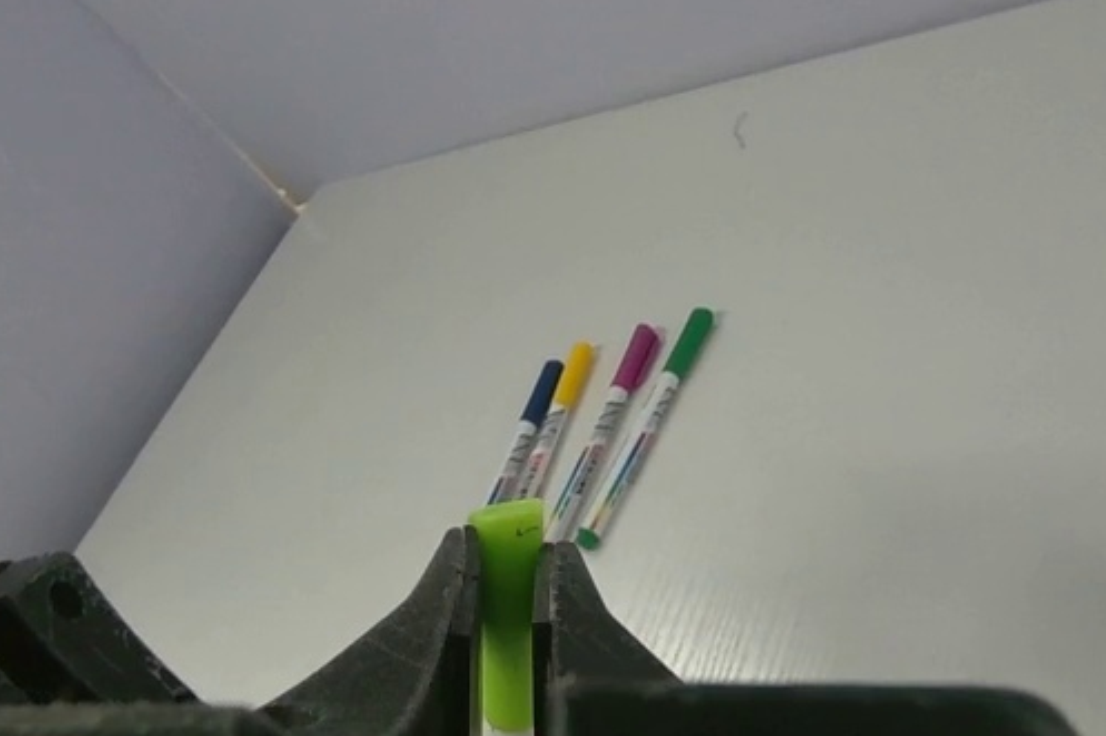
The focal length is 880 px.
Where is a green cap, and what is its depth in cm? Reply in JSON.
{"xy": [508, 525], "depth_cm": 14.2}
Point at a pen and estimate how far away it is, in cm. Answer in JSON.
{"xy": [621, 474], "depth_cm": 42.3}
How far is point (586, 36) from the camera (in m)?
0.59
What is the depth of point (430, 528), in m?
0.48
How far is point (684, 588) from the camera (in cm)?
37.5
